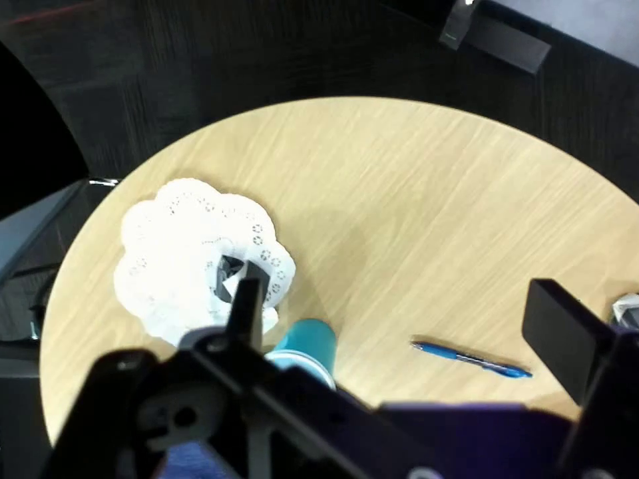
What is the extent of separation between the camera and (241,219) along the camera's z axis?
58.3 cm

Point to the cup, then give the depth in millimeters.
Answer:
(309, 344), 534 millimeters

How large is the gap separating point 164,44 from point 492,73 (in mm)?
823

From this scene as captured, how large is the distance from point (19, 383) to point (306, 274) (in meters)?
1.034

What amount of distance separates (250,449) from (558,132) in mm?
1275

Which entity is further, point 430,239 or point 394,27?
point 394,27

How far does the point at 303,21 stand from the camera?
3.942ft

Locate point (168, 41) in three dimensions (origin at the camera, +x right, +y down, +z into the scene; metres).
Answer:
(-0.393, -0.514, 1.255)

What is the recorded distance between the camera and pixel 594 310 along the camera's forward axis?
0.558m

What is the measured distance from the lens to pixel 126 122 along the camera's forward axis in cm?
132.7

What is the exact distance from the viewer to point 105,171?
1376mm

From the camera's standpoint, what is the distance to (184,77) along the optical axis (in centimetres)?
127.2

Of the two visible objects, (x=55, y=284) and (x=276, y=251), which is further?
(x=55, y=284)

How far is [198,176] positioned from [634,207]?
47.5 centimetres

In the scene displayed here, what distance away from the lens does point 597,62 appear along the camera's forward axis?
1.137m

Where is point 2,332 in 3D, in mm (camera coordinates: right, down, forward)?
(-1165, 345, 1754)

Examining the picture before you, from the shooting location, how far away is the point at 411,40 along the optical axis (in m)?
1.183

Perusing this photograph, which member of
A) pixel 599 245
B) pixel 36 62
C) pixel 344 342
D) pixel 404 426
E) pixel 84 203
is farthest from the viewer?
pixel 84 203
